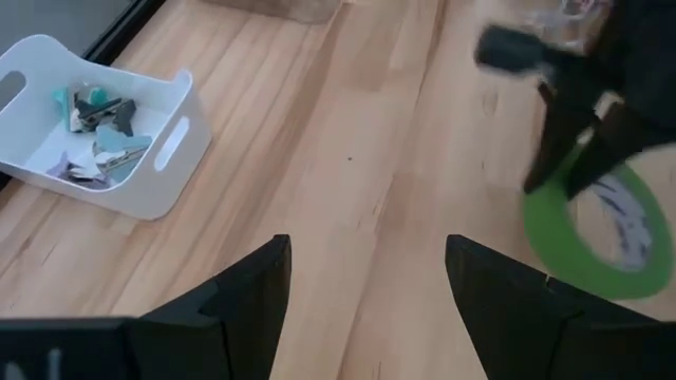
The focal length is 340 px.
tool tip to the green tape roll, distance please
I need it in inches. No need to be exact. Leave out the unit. 9
